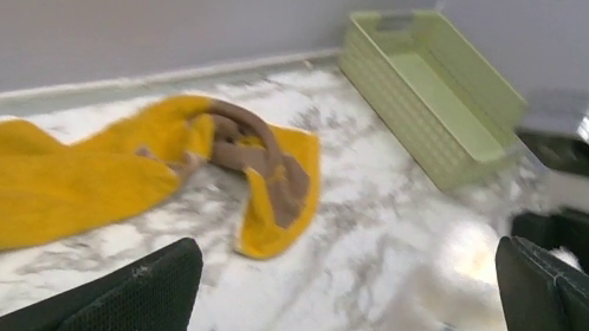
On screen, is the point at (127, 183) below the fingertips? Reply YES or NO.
NO
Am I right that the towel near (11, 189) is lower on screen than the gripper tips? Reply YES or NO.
NO
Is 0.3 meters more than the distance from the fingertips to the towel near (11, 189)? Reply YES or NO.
NO
